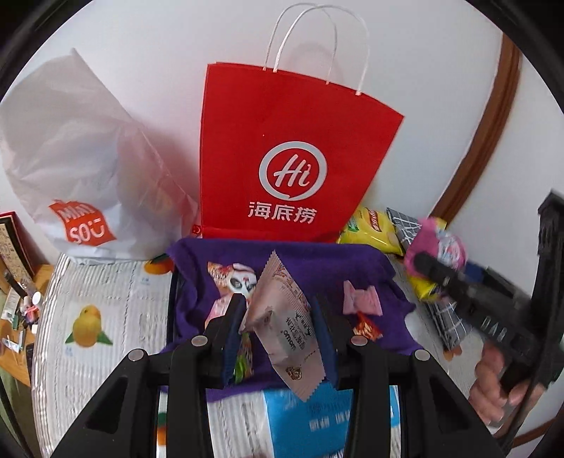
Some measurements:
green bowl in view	No
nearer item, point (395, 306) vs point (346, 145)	Point (346, 145)
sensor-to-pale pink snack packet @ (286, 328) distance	0.110 m
